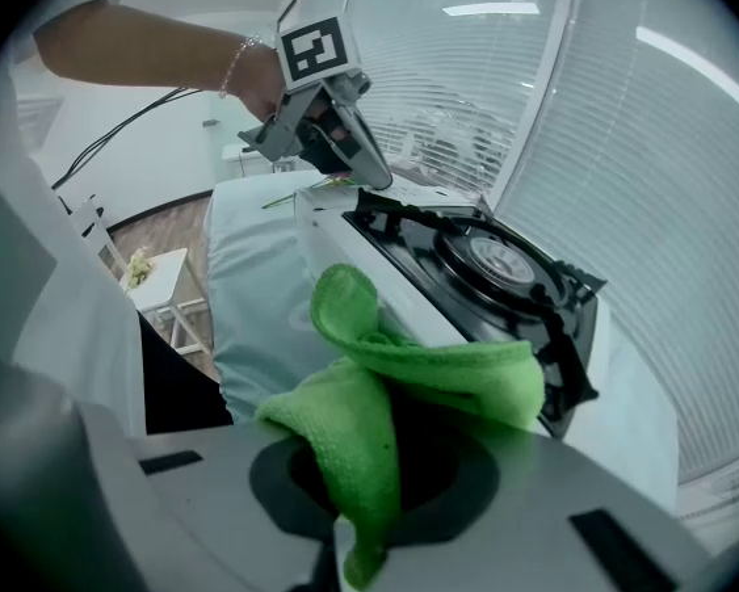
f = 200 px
the green cloth @ 360,423 / the spot at pixel 316,366 distance (millimeters):
86
z offset the stove @ 481,278 from the green cloth @ 360,423 (millimeters):
49
viewer distance to the spot at pixel 248,253 (millimeters):
238
range to the spot at pixel 247,260 (millimeters):
229
spatial distance the stove @ 481,278 to the spot at pixel 305,437 (millimeters):
133
